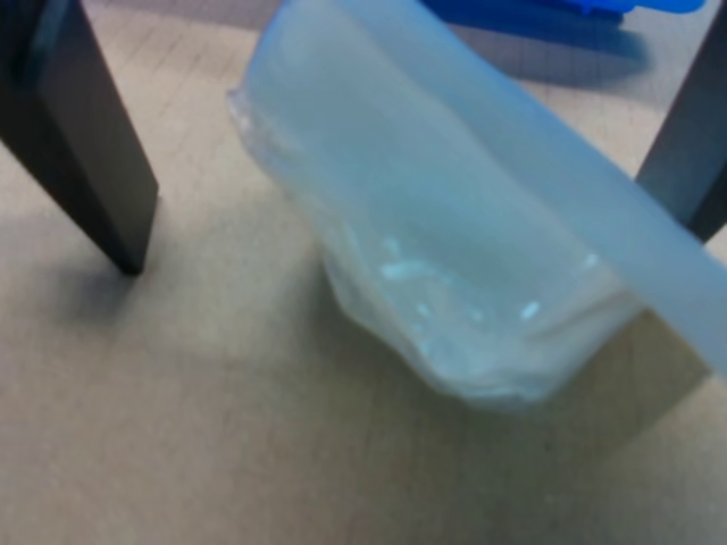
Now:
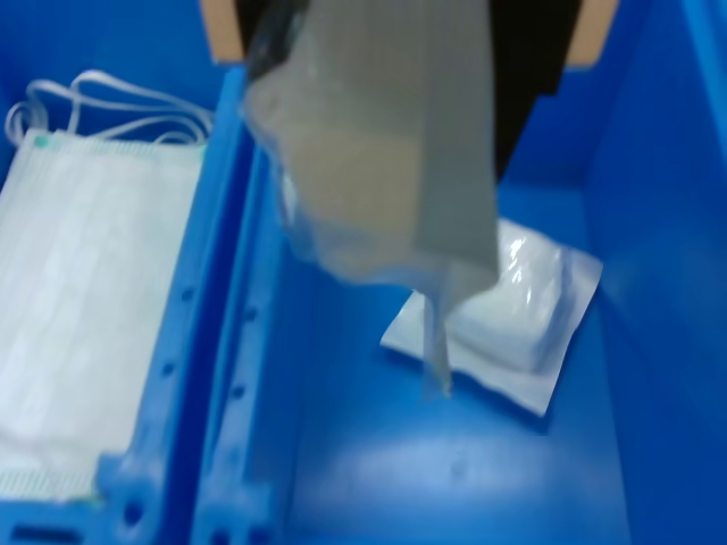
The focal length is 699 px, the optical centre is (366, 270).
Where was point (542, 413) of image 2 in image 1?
out of view
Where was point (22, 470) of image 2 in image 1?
out of view
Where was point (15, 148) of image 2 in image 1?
out of view
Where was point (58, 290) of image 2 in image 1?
out of view
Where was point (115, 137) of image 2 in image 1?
out of view
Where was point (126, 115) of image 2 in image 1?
out of view
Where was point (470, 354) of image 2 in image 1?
out of view
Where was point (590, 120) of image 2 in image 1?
out of view
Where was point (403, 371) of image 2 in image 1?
out of view
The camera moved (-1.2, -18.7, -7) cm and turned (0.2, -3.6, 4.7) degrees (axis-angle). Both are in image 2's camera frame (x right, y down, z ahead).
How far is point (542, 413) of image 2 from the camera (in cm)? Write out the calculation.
Same point in image 1: out of view, so can't triangulate
Depth ≈ 28.2 cm
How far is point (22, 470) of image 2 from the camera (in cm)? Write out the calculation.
Same point in image 1: out of view, so can't triangulate
Depth ≈ 26.2 cm
